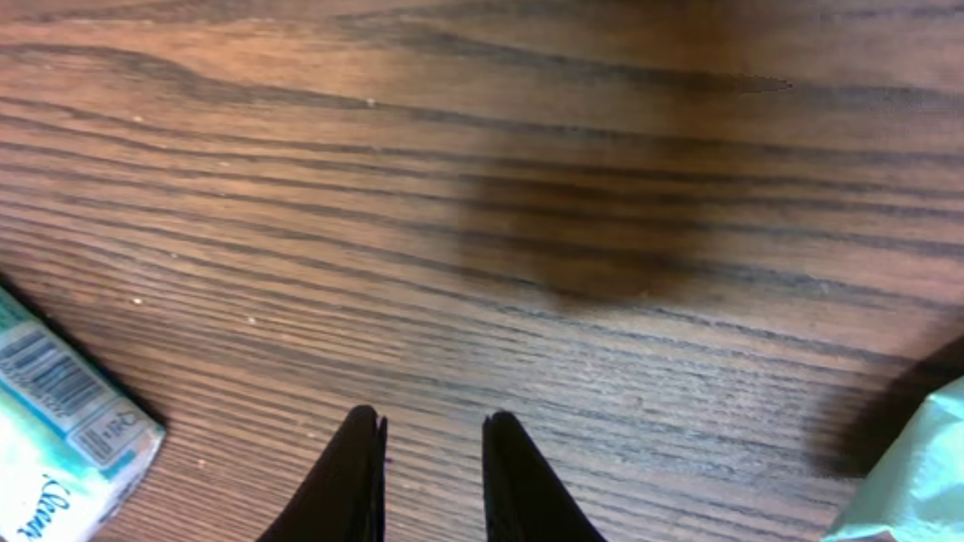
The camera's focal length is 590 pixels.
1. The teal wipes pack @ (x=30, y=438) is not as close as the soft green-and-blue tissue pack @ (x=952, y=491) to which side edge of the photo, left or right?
right
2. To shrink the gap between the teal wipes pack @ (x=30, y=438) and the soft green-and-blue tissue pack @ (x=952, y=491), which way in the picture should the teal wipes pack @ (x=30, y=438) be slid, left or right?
right
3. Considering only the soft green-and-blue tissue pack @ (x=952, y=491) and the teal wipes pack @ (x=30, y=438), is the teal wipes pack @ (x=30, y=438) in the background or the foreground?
the background
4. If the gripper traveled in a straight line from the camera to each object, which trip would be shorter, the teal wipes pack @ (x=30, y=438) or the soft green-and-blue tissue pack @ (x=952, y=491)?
the soft green-and-blue tissue pack
